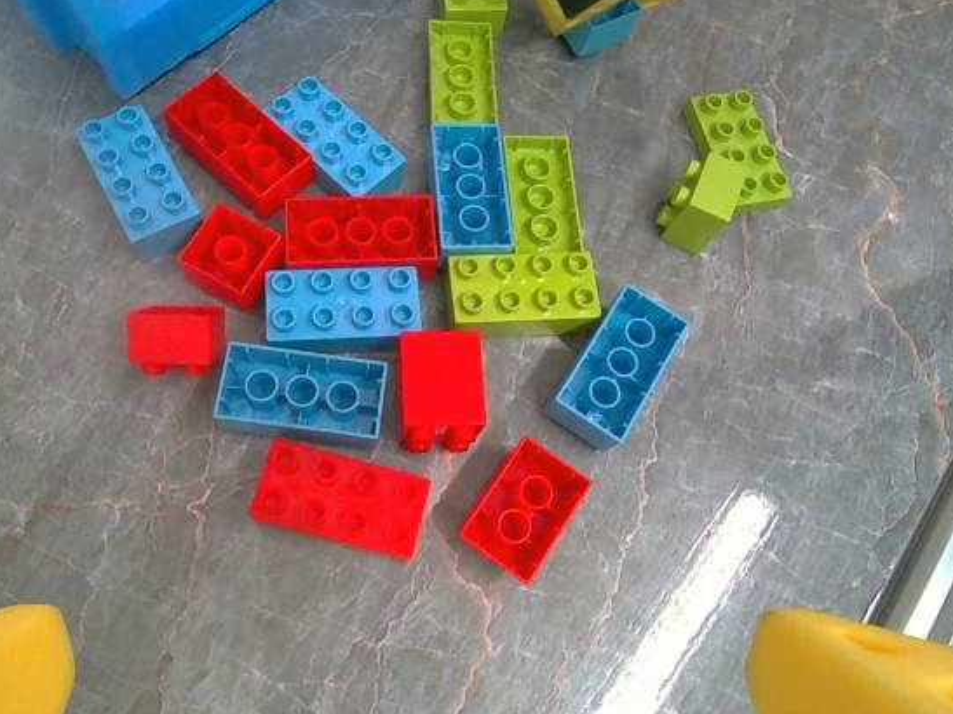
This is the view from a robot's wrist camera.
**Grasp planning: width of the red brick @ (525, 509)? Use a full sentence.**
The real width of the red brick @ (525, 509) is roughly 33 mm.

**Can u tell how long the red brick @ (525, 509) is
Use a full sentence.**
The longest measurement of the red brick @ (525, 509) is around 49 mm.

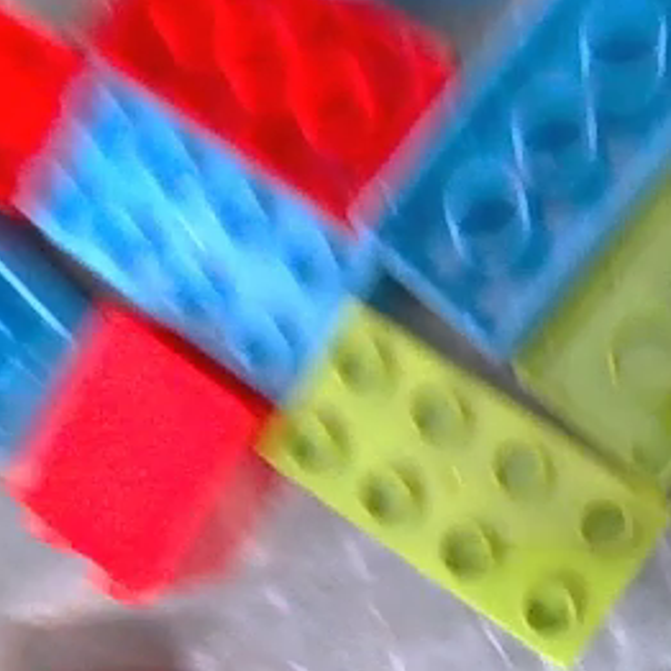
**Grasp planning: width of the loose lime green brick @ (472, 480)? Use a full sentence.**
The real width of the loose lime green brick @ (472, 480) is roughly 32 mm.

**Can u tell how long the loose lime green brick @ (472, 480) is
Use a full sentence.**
The longest measurement of the loose lime green brick @ (472, 480) is around 62 mm.

